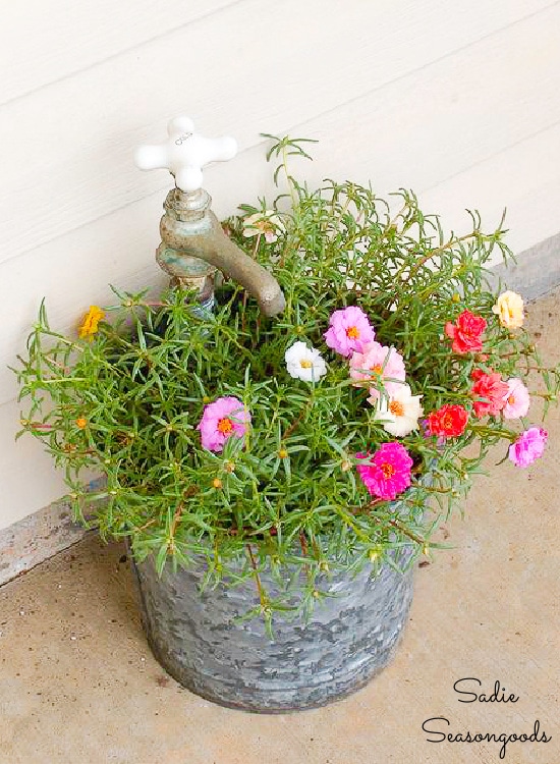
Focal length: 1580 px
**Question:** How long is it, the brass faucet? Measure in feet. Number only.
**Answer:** 0.6

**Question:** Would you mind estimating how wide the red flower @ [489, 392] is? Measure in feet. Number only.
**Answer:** 0.1

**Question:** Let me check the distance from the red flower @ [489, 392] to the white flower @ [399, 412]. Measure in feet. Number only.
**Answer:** 0.3

